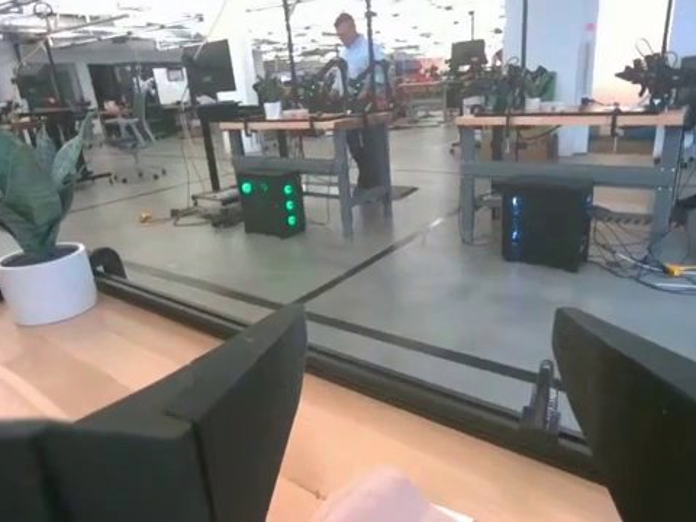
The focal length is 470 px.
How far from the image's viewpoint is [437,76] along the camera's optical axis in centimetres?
410.0

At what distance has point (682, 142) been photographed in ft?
8.647

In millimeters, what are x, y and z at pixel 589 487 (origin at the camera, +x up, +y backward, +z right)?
(-148, -292, 157)

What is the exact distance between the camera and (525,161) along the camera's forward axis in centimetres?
329.2

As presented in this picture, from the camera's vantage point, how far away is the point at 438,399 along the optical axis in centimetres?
36.5

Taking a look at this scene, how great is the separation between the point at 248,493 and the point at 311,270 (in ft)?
9.746

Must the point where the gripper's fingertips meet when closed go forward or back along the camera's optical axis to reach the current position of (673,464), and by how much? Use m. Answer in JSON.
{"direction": "back", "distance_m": 0.042}

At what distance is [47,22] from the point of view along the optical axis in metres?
4.131

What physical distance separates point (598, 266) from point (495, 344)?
3.880 feet

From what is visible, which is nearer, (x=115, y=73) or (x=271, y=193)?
(x=271, y=193)

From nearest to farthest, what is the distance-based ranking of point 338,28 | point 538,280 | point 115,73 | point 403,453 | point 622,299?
1. point 403,453
2. point 622,299
3. point 538,280
4. point 338,28
5. point 115,73

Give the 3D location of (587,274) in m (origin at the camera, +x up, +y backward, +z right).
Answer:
(-0.081, -2.665, 1.419)

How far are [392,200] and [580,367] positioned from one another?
4.290 metres

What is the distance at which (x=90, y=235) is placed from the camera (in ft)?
13.294

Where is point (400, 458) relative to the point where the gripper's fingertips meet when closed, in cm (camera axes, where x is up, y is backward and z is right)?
(-12.3, -22.5, 2.0)

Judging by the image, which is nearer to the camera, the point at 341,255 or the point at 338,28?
the point at 341,255

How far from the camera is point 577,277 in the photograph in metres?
2.654

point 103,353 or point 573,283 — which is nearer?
point 103,353

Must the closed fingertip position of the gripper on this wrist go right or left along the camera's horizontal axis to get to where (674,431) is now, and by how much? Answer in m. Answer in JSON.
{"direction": "right", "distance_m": 0.029}

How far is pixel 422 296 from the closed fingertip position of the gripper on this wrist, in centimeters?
252.0

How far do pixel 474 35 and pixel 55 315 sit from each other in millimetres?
4184

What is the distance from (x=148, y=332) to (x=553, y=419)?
438 millimetres

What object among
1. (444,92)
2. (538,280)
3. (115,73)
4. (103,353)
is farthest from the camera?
(115,73)

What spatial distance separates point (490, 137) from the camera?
348.3 cm

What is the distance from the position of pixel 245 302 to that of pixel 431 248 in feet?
4.423

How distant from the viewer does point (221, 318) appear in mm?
532

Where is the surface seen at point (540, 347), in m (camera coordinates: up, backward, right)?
(-0.381, -2.012, 0.851)
